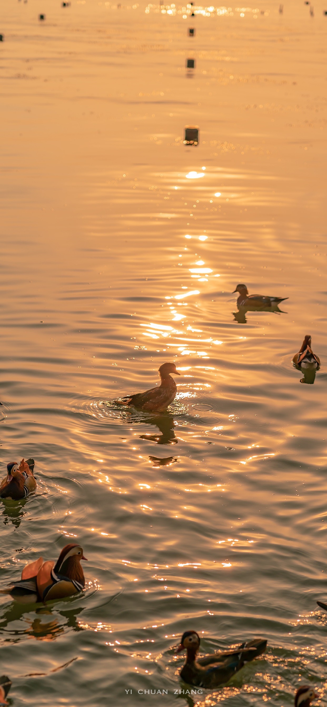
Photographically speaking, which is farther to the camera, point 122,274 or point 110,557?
point 122,274

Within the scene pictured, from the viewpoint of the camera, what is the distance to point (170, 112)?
37.3 meters

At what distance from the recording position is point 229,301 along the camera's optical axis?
17.5 m

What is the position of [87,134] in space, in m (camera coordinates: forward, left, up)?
(32.44, 2.83, 8.13)

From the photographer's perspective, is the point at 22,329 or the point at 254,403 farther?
the point at 22,329

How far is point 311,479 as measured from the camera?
438 inches

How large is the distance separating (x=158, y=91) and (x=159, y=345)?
29.6 metres

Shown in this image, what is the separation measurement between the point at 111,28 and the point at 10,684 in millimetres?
73499

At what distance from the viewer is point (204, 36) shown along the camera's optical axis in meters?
70.5

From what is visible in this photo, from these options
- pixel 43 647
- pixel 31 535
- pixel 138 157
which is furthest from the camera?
pixel 138 157

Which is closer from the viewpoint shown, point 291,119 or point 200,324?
point 200,324

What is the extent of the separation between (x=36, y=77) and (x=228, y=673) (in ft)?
135

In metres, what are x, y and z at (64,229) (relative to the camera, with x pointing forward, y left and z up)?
(21.48, 2.44, 3.05)

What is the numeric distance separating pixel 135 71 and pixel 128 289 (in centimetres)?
3341

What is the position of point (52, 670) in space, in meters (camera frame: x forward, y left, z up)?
(7.52, 0.96, -2.72)

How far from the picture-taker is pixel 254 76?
155 feet

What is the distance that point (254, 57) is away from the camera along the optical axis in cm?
5628

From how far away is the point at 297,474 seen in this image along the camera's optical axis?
37.0ft

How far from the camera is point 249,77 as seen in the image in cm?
4697

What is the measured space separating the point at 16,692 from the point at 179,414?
6062 mm

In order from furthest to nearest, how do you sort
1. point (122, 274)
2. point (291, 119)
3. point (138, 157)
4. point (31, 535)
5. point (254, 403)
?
point (291, 119) > point (138, 157) > point (122, 274) > point (254, 403) > point (31, 535)

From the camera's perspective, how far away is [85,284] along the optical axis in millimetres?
17969

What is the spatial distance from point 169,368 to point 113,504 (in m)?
3.06
